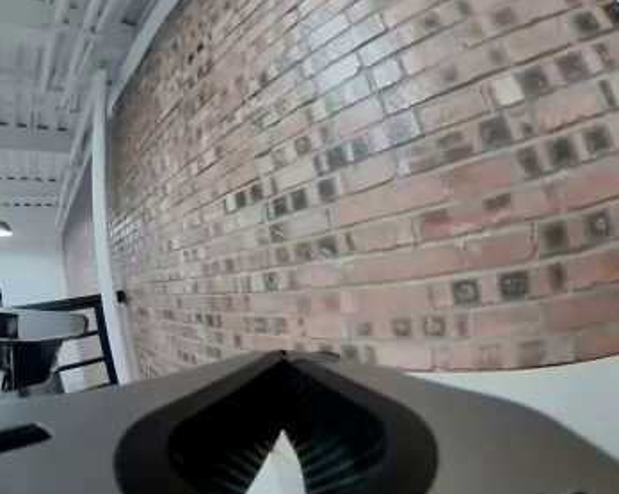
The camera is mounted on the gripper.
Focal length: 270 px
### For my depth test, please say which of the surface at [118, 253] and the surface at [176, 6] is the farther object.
Of the pair the surface at [118, 253] and the surface at [176, 6], the one farther out is the surface at [118, 253].

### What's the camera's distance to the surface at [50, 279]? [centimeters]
From where the picture was taken, the surface at [50, 279] is about 357.2 cm away.

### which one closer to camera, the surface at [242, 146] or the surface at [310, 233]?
Looking at the surface at [242, 146] and the surface at [310, 233], the camera sits closer to the surface at [310, 233].

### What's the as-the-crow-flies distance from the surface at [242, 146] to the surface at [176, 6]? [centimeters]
The 3D distance between the surface at [242, 146] and the surface at [176, 6] comes to 105.2 cm.

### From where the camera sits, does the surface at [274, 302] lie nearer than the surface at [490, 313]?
No.

